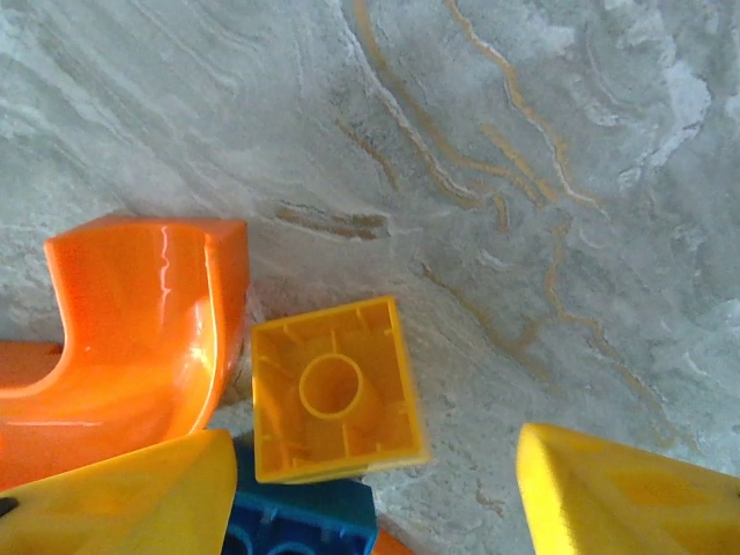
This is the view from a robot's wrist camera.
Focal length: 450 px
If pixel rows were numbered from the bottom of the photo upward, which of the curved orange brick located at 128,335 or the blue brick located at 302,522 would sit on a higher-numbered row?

the curved orange brick

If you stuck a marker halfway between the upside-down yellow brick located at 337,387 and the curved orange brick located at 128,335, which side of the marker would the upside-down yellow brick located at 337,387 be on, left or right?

right

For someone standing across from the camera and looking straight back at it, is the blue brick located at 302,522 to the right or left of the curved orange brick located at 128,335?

left

